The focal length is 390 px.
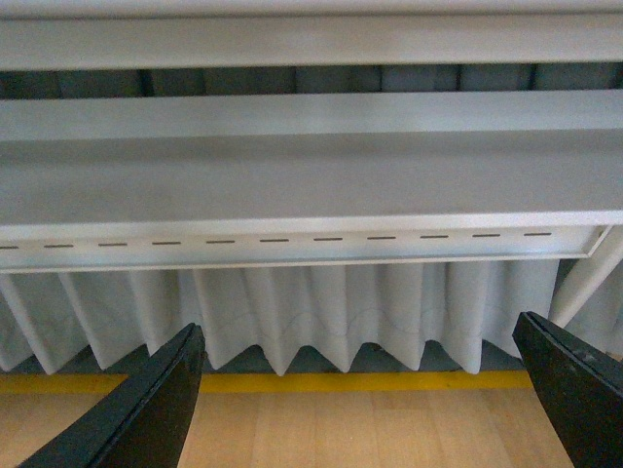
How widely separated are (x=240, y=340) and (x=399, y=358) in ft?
1.075

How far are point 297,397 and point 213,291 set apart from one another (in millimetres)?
277

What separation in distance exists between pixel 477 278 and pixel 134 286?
67.5 centimetres

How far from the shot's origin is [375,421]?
2.530ft

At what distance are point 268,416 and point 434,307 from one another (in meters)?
0.422

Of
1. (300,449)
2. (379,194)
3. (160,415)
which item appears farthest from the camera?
(300,449)

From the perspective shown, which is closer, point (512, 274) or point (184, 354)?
point (184, 354)

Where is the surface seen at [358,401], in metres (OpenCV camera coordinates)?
(0.091, 0.315, 0.751)

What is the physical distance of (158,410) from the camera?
0.078 metres

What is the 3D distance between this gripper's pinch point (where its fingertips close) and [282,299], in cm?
73.1

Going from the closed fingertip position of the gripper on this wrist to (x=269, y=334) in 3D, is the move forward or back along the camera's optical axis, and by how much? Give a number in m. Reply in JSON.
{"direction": "forward", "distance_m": 0.711}

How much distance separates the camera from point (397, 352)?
78.7 centimetres

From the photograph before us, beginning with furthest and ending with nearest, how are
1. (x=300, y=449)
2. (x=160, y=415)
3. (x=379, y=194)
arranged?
1. (x=300, y=449)
2. (x=379, y=194)
3. (x=160, y=415)

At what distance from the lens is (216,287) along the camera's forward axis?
795 mm

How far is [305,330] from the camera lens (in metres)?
0.831

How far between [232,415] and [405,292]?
433mm

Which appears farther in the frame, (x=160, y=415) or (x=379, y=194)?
(x=379, y=194)

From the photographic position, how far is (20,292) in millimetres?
818

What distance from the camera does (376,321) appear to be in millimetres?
843

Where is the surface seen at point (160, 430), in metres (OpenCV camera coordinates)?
(-0.031, 0.039, 0.078)

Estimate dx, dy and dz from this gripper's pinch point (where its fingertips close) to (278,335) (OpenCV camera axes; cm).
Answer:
(-7.7, 18.0, 70.8)

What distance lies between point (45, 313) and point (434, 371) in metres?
0.853

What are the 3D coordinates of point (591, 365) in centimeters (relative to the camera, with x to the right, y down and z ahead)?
(5.5, 2.5, 7.5)

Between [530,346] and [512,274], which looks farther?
[512,274]

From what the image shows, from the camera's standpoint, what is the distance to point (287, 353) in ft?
2.591

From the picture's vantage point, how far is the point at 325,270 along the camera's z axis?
766mm

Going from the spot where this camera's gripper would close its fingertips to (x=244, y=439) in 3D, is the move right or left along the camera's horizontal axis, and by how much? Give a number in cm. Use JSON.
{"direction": "left", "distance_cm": 13.7}
